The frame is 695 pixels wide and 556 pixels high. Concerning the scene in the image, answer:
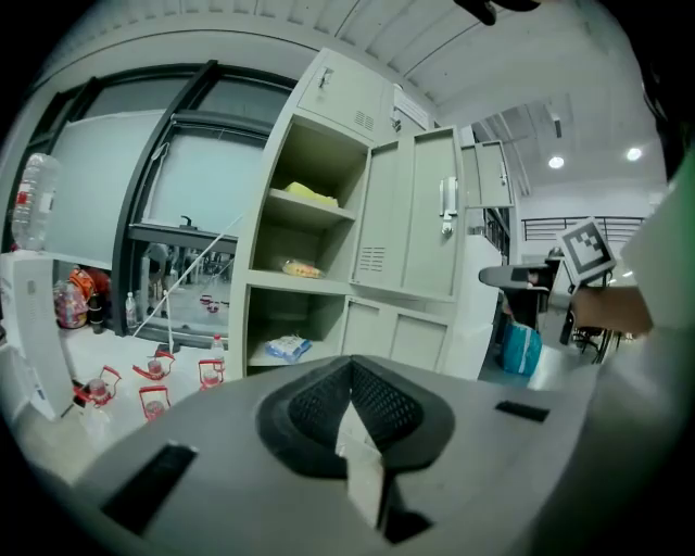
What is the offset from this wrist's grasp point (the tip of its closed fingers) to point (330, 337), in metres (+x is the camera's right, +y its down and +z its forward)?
(-0.059, 0.144, 0.399)

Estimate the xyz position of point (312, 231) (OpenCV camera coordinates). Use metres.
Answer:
(-0.151, -0.197, 0.699)

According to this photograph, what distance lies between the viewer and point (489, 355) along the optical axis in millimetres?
1320

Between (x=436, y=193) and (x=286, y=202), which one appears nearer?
(x=436, y=193)

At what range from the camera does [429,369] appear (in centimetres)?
28.4

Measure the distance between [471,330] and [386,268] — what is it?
68.0 centimetres

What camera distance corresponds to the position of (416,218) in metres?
0.329

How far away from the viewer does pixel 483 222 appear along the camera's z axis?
31.72 inches

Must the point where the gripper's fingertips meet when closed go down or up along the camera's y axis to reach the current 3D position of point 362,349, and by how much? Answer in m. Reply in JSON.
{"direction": "down", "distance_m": 0.128}

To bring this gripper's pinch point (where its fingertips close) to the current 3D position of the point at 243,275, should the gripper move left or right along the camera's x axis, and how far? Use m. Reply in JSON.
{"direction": "left", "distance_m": 0.219}

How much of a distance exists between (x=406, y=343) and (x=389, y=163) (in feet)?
1.497

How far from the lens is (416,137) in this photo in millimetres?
327

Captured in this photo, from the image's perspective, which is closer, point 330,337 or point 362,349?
point 362,349

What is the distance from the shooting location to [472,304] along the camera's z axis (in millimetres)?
671

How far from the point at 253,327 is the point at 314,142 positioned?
65.6 centimetres

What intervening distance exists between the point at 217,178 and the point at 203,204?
188 mm

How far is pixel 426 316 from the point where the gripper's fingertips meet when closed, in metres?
0.243

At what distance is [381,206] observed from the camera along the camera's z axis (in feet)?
1.300

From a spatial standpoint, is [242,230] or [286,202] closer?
[242,230]

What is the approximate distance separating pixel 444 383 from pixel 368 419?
2.04 inches

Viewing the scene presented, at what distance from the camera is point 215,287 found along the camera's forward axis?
92.7cm

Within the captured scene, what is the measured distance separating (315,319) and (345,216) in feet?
1.388

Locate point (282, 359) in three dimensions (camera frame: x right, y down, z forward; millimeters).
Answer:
(-170, 224, 393)

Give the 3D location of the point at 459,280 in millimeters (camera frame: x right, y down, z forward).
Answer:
(206, 8, 262)

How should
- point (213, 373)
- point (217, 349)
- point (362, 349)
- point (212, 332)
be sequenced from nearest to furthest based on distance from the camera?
point (362, 349) < point (213, 373) < point (217, 349) < point (212, 332)

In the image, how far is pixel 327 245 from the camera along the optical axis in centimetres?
63.3

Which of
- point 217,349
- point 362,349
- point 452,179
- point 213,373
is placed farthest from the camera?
point 217,349
